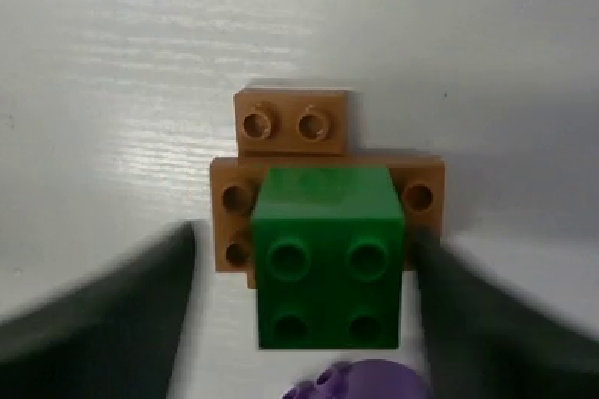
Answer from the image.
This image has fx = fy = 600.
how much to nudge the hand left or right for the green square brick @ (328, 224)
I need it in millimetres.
right 6 mm

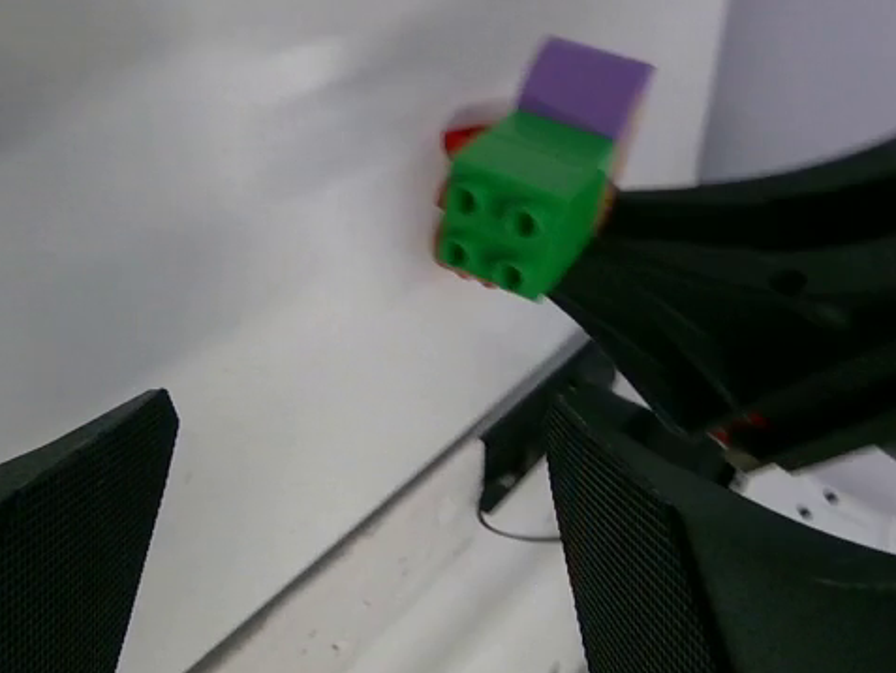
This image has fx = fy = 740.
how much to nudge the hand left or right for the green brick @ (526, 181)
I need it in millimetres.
right 39 mm

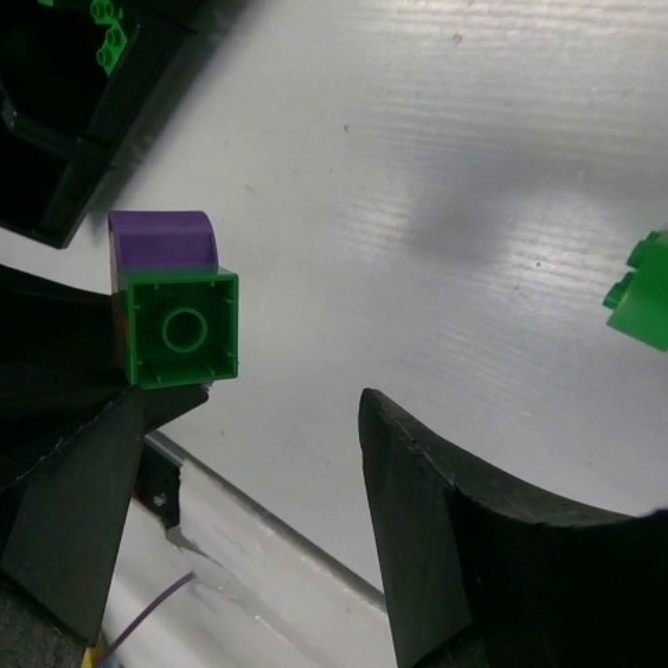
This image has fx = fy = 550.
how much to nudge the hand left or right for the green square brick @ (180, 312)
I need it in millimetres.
left 20 mm

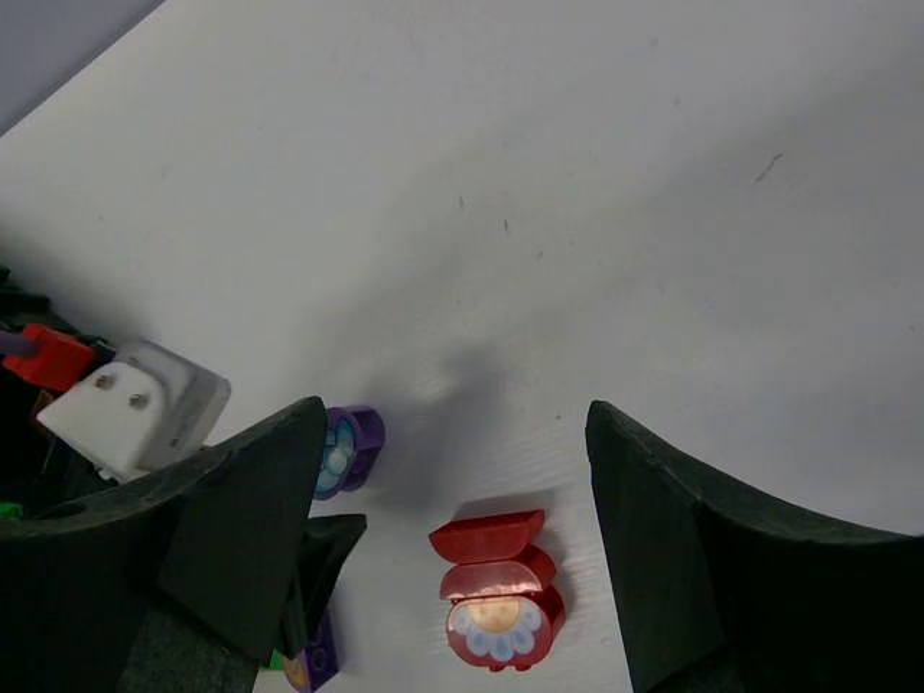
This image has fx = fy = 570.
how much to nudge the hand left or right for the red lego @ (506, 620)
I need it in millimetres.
right 24 mm

